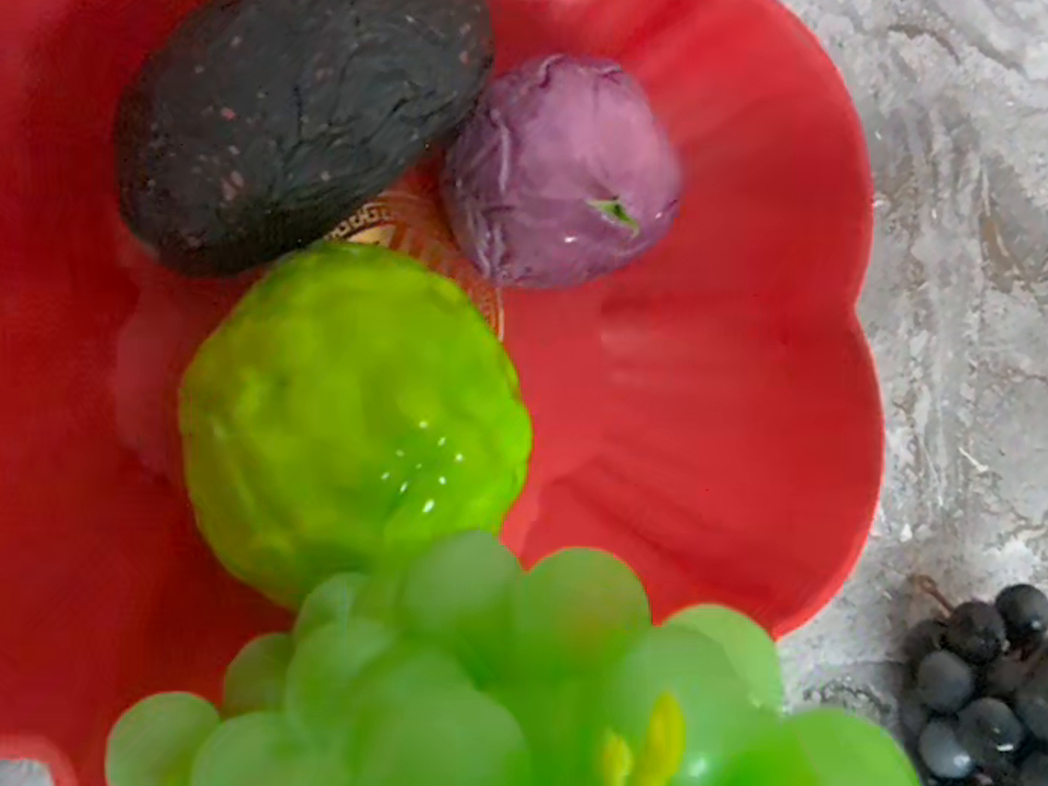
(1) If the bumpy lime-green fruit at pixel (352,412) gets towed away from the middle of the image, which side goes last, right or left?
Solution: Right.
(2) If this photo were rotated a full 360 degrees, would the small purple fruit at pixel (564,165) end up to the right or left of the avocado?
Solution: Right.
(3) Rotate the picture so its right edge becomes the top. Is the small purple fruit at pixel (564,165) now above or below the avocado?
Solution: Above.
